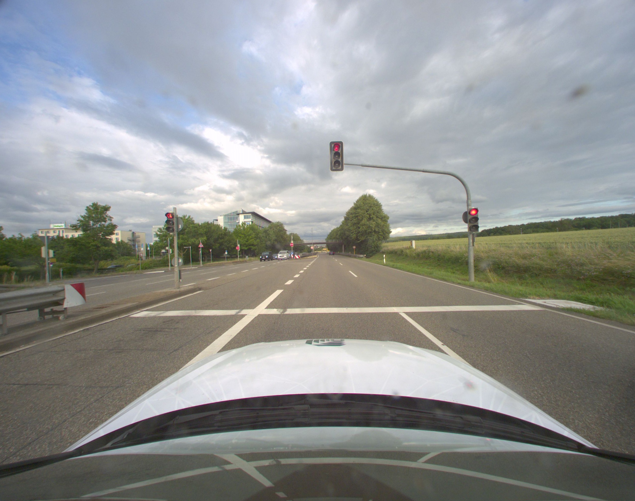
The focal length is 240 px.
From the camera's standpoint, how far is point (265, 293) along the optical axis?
8.63m

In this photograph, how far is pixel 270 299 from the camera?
24.8 feet

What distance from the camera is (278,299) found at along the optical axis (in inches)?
299

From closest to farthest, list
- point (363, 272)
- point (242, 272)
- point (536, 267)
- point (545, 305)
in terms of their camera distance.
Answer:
point (545, 305)
point (536, 267)
point (363, 272)
point (242, 272)

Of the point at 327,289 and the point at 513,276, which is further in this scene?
the point at 513,276

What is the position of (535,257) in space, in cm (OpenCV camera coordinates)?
(1071, 41, 1192)

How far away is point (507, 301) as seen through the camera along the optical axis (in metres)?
6.66

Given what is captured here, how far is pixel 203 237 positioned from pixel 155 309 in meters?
50.6

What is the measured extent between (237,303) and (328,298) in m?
2.74

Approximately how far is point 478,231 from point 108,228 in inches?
2256

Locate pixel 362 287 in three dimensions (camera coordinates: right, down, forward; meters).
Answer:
(1.69, 1.55, 9.78)

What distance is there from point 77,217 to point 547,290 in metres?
62.8

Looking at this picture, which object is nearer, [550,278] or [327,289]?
[327,289]

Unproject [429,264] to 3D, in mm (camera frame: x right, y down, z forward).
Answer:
(9904, 1400, 21957)

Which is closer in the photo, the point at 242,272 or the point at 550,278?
the point at 550,278

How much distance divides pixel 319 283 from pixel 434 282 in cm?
526

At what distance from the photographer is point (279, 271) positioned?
18.6 m

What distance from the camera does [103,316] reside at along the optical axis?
5626 mm

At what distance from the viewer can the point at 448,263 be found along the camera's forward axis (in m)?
19.5

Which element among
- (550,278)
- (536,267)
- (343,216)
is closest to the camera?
(550,278)

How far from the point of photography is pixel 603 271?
8731mm

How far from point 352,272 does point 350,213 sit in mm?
39203

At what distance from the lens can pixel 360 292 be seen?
335 inches
